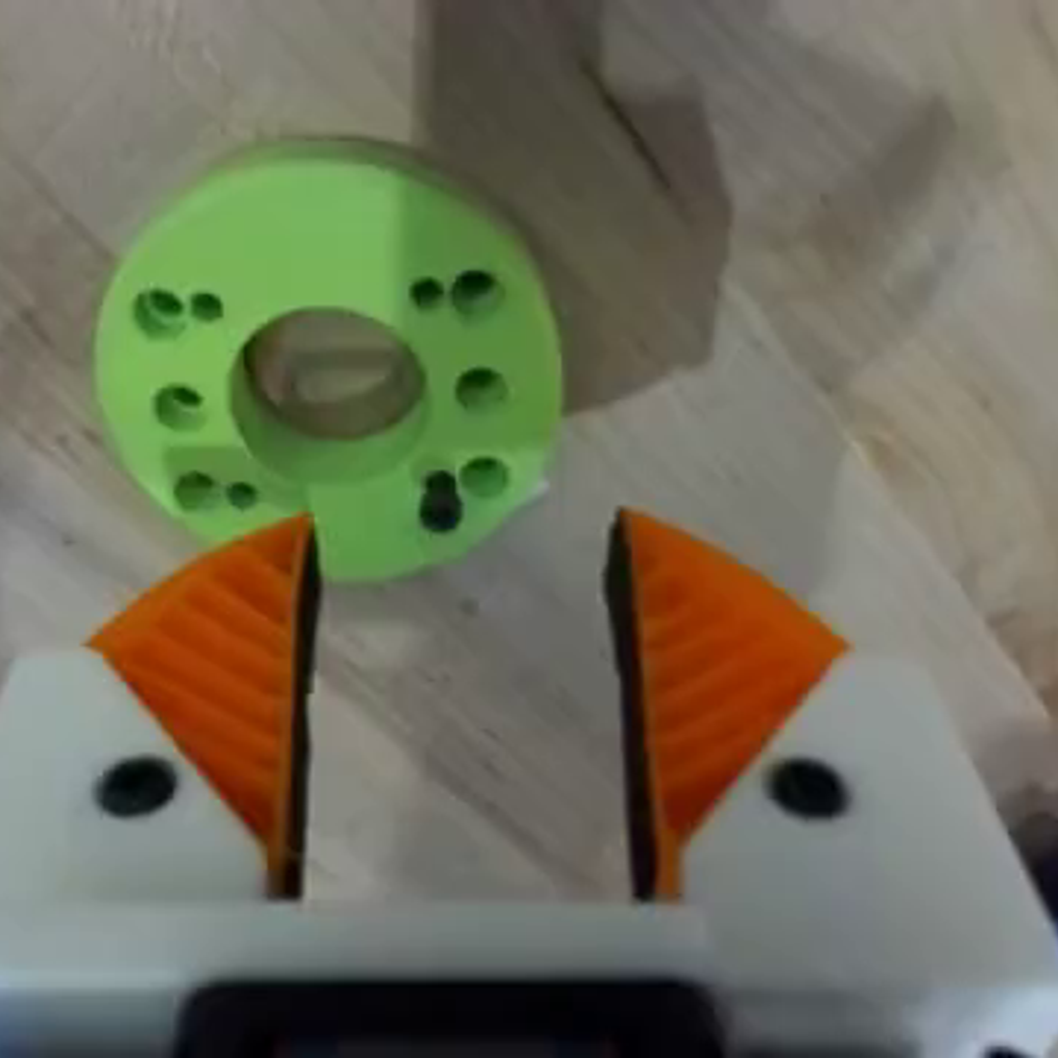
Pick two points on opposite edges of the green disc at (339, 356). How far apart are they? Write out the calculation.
True size ≈ 8.6 cm
Endpoints: (112, 286), (556, 424)
Apparent size = √((556 − 112)² + (424 − 286)²) = 465 px
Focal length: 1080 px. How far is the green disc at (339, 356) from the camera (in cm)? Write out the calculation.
Depth = focal length × true size ÷ apparent size = 1080 × 8.6 ÷ 465 = 20.0 cm
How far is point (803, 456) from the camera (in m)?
0.237
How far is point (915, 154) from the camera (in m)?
0.202
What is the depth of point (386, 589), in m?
0.254
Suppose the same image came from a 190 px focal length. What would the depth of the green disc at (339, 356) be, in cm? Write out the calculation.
Depth = focal length × true size ÷ apparent size = 190 × 8.6 ÷ 465 = 3.5 cm
